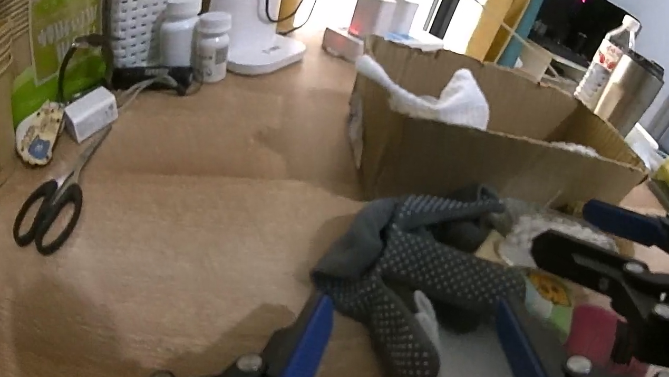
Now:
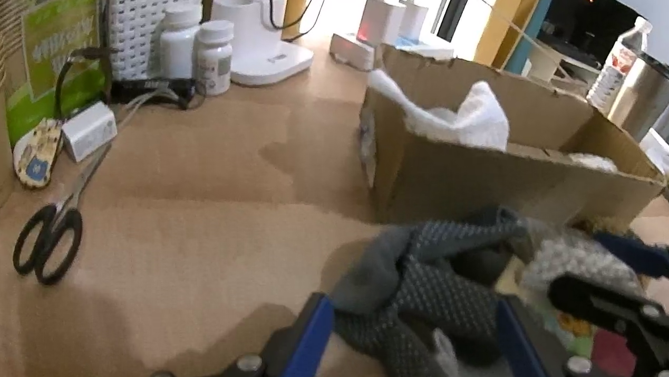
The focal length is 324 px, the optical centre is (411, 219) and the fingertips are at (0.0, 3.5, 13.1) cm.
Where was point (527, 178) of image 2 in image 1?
[507, 159]
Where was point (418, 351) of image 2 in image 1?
[400, 312]
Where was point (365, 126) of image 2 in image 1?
[354, 111]
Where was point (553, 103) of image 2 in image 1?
[537, 95]
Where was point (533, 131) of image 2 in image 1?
[518, 122]
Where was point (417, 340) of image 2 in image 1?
[399, 302]
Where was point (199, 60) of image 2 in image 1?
[197, 49]
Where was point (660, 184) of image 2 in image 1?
[642, 172]
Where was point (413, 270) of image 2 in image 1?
[396, 237]
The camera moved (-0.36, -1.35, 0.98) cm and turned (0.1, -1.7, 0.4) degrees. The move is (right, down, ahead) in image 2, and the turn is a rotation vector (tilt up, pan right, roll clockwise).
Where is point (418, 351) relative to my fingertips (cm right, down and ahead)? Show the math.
In image 1: (400, 312)
Lens distortion: too large to triangulate
Depth by eye ≈ 11.8 cm
Right of the camera ≈ 0.3 cm
Down from the camera ≈ 5.1 cm
From the fingertips = (right, down, depth) − fingertips = (0.3, 5.1, 11.8) − (0.0, 3.5, 13.1) = (0.3, 1.6, -1.3) cm
Would closing now pinch that exact spot? maybe
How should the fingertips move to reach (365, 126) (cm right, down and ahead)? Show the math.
In image 1: (354, 111)
Lens distortion: too large to triangulate
Depth by eye ≈ 20.6 cm
Right of the camera ≈ -3.0 cm
Down from the camera ≈ -6.1 cm
From the fingertips = (right, down, depth) − fingertips = (-3.0, -6.1, 20.6) − (0.0, 3.5, 13.1) = (-3.0, -9.6, 7.5) cm
Would closing now pinch that exact spot? no
